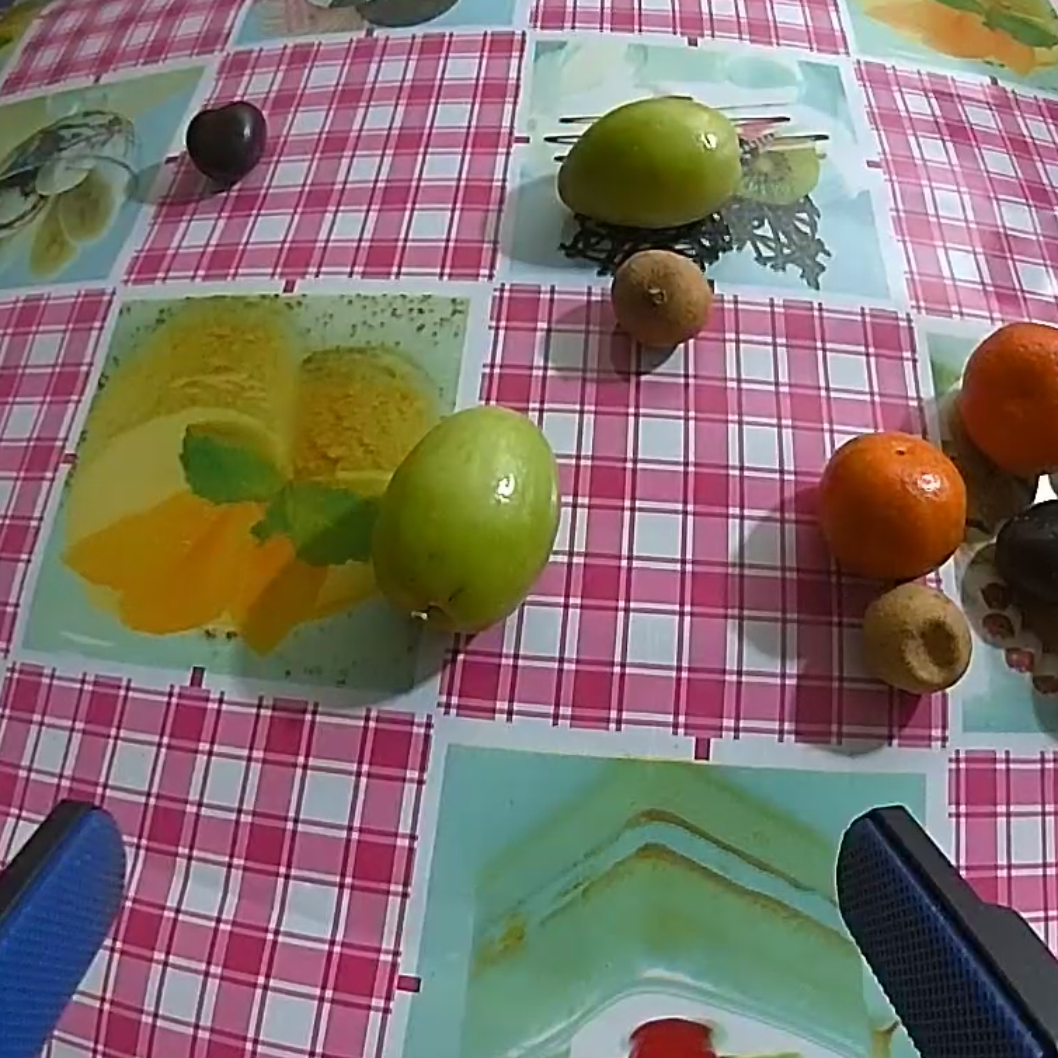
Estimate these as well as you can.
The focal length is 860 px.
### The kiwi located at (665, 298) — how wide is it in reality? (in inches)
1.0 inches

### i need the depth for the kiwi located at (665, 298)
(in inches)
8.1 inches

